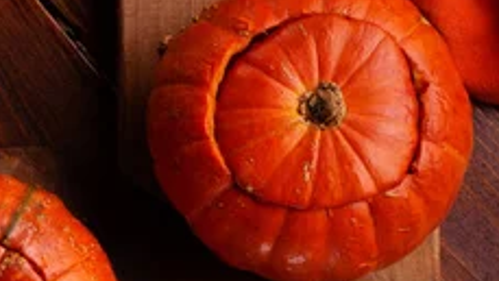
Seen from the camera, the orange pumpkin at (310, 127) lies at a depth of 75.3 centimetres.
